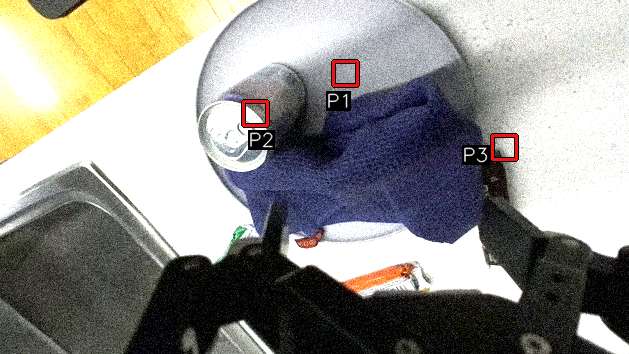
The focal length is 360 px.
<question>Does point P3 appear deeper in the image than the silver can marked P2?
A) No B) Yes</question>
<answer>B</answer>
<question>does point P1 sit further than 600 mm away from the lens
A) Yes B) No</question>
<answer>B</answer>
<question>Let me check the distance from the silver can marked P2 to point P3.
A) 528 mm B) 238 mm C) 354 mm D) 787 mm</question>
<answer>B</answer>
